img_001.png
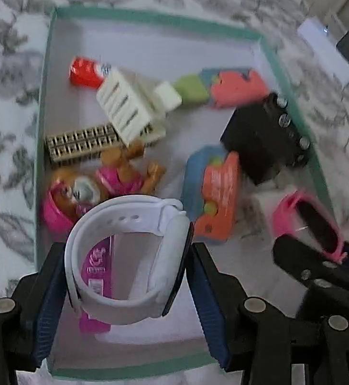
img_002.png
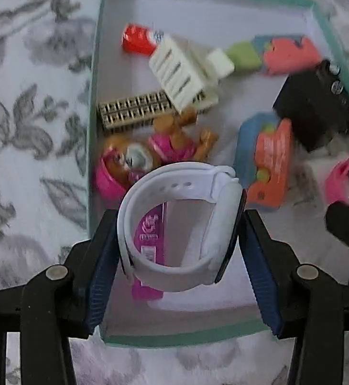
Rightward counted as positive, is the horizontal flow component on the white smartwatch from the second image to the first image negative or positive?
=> Negative
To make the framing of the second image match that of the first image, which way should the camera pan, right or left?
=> Right
